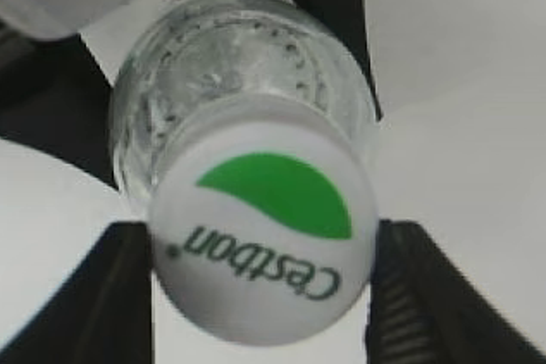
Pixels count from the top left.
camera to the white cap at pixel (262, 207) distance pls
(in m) 0.111 m.
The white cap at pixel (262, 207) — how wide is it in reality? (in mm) 31 mm.
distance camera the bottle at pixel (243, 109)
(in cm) 11.9 cm.
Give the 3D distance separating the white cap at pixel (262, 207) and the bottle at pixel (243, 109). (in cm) 1.5 cm.
